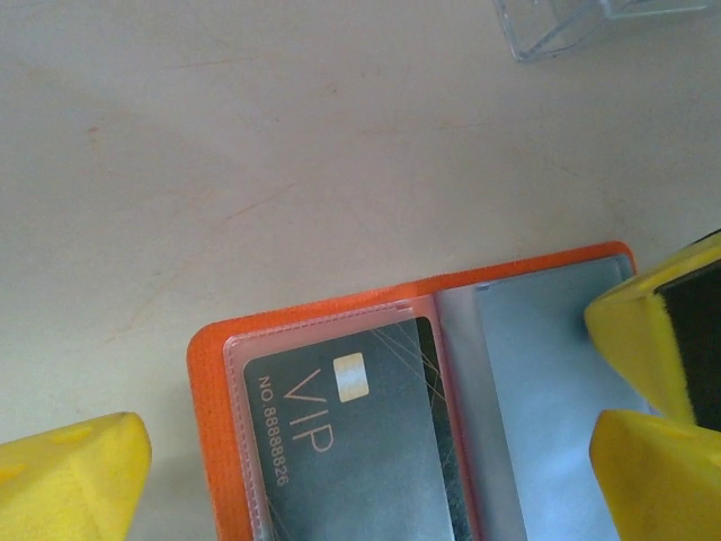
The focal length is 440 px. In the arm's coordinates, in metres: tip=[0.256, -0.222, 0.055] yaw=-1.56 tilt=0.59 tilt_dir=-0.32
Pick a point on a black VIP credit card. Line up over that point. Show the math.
Black VIP credit card: pixel (337, 440)
Going straight down, the gripper lands at: (355, 419)
Error right in the image ≈ -0.004 m
Error up in the image ≈ -0.004 m
Image right, in the arm's axes = (cos(yaw), sin(yaw)) = (cos(-1.56), sin(-1.56)) = (0.011, -1.000)
Image up, in the arm's axes = (-sin(yaw), cos(yaw)) = (1.000, 0.011)
Move = error right × image right + error up × image up = -0.004 × (0.011, -1.000) + (-0.004) × (1.000, 0.011) = (-0.004, 0.004) m
Goal = tip + move = (0.256, -0.222) + (-0.004, 0.004) = (0.252, -0.218) m
Distance to move = √((-0.004)² + 0.004²) = 0.006 m
Lined up to begin with (within 0.02 m)? 0.006 < 0.02, so yes
